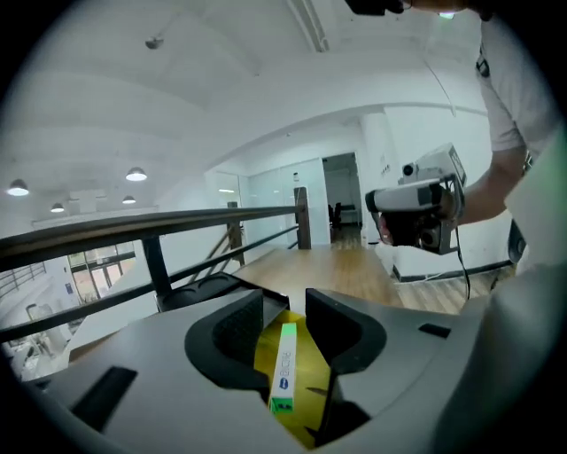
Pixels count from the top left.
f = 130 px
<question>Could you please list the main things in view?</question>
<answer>Gripper, small box, railing, person, handheld device, ceiling lamps, doorway</answer>
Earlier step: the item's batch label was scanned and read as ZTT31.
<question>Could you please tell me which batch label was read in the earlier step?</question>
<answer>The batch label was read as ZTT31.</answer>
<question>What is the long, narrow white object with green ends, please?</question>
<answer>A small product box</answer>
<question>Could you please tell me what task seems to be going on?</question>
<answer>A gripper seems to be picking up or holding a small item.</answer>
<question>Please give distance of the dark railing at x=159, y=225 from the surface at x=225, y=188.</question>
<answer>265cm.</answer>
